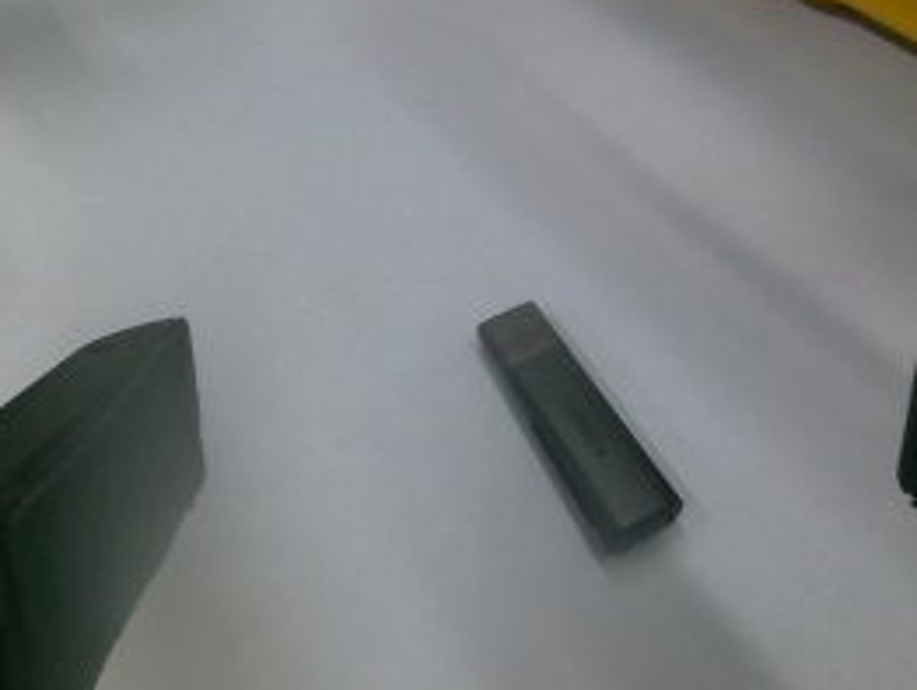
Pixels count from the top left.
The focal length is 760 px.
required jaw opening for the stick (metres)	0.017
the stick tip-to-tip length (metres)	0.061
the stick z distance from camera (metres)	0.163
